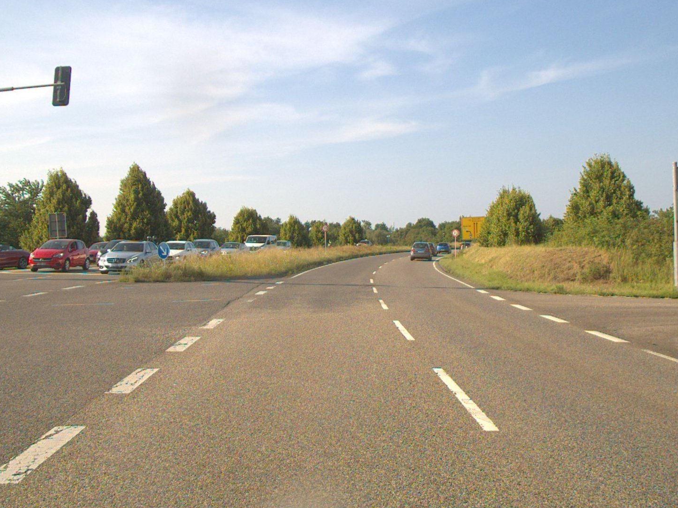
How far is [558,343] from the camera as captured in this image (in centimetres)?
1220

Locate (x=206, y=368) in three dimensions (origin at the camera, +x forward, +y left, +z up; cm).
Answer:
(925, 162, -133)

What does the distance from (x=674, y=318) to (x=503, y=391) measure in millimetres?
10117

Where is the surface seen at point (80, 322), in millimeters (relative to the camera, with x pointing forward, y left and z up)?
(14209, 4846, -1224)

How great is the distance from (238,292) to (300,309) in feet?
18.6

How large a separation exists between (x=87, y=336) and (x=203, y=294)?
9.85 metres

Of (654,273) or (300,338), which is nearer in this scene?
(300,338)

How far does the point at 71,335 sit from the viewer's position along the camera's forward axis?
1217 centimetres

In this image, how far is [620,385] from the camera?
8.58 metres

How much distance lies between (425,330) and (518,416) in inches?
266

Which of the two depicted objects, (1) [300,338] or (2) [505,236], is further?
(2) [505,236]

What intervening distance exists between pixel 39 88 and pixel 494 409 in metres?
24.9

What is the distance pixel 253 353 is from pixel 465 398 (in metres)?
3.72

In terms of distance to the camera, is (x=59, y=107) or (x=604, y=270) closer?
(x=59, y=107)

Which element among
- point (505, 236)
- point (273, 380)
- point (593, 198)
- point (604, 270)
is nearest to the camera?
point (273, 380)

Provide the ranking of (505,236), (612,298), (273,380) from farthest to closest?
(505,236)
(612,298)
(273,380)

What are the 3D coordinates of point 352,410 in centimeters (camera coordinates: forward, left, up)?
(714, -13, -139)

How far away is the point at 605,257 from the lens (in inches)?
1214

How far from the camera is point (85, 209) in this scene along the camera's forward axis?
66400 mm

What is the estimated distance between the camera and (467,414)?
273 inches

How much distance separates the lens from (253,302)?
19.6 m

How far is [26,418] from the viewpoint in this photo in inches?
255

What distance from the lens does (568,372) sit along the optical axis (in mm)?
9422
